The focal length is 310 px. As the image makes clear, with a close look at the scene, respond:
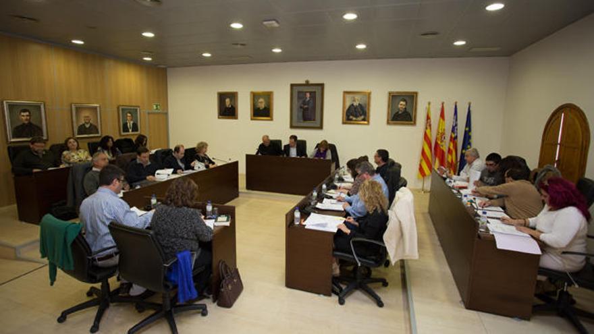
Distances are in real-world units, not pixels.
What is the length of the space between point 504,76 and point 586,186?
173 inches

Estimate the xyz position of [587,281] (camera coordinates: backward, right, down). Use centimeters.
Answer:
(-254, 239, 94)

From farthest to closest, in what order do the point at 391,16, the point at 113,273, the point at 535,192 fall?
the point at 391,16 → the point at 535,192 → the point at 113,273

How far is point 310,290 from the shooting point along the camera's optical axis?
3221 millimetres

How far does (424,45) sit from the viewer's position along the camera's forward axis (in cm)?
591

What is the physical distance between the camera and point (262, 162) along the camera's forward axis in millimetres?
6938

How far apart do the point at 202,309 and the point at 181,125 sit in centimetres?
754

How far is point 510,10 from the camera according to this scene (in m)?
3.94

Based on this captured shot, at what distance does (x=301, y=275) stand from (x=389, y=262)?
1.21 metres

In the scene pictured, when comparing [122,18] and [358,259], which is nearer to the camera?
[358,259]

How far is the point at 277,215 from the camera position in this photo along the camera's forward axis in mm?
5629

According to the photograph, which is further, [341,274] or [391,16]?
[391,16]

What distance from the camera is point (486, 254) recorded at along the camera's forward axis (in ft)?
8.97

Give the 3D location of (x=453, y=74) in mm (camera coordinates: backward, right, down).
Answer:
(-7031, 3571, -2104)

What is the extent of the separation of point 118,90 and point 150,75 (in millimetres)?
1240

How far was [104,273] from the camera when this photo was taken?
260cm

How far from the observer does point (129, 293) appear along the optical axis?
3062 millimetres

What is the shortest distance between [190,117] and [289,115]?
316cm

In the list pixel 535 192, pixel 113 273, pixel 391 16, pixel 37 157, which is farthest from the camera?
pixel 37 157

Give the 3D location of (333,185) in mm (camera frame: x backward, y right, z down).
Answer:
(-4848, 577, 286)

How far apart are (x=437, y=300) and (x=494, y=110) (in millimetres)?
5601

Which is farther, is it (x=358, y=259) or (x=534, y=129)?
(x=534, y=129)

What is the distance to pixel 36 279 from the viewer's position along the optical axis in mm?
3459
